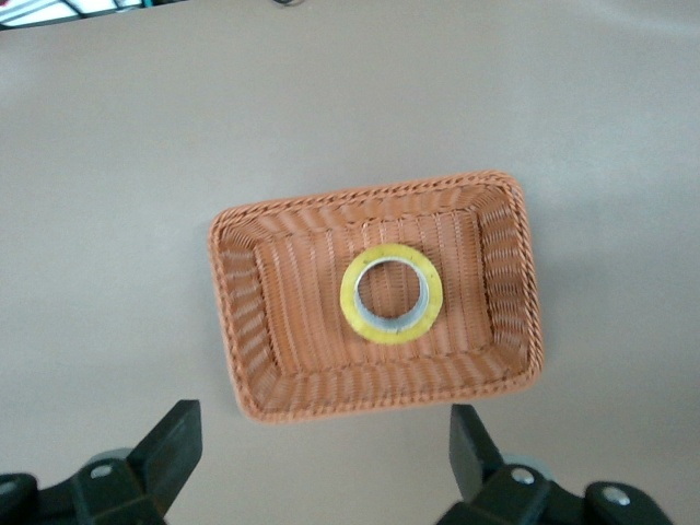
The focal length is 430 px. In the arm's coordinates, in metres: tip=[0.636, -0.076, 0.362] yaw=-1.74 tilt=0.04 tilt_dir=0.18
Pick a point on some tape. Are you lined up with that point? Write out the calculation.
Tape: at (387, 330)
Going straight down, the gripper lands at: (349, 310)
Offset right in the picture: about 0.043 m
Offset up in the picture: about -0.025 m
Picture right, in the arm's axes = (cos(yaw), sin(yaw)) = (cos(-1.74), sin(-1.74)) = (-0.168, -0.986)
Picture up, in the arm's axes = (-sin(yaw), cos(yaw)) = (0.986, -0.168)
Move = offset right * picture right + offset up * picture up = 0.043 * (-0.168, -0.986) + (-0.025) * (0.986, -0.168) = (-0.032, -0.038) m
Goal = tip + move = (0.636, -0.076) + (-0.032, -0.038) = (0.604, -0.114) m
Length of the move = sqrt((-0.032)^2 + (-0.038)^2) = 0.050 m
Lined up (within 0.02 m)? 0.050 >= 0.02, so no
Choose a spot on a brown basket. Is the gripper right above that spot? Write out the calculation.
Brown basket: at (300, 365)
Going straight down, the gripper lands at: (349, 310)
Offset right in the picture: about -0.064 m
Offset up in the picture: about -0.078 m
Picture right, in the arm's axes = (cos(yaw), sin(yaw)) = (cos(-1.74), sin(-1.74)) = (-0.168, -0.986)
Picture up, in the arm's axes = (-sin(yaw), cos(yaw)) = (0.986, -0.168)
Move = offset right * picture right + offset up * picture up = -0.064 * (-0.168, -0.986) + (-0.078) * (0.986, -0.168) = (-0.066, 0.076) m
Goal = tip + move = (0.636, -0.076) + (-0.066, 0.076) = (0.570, 0.000) m
Length of the move = sqrt((-0.066)^2 + 0.076^2) = 0.101 m
Lined up (within 0.02 m)? 0.101 >= 0.02, so no
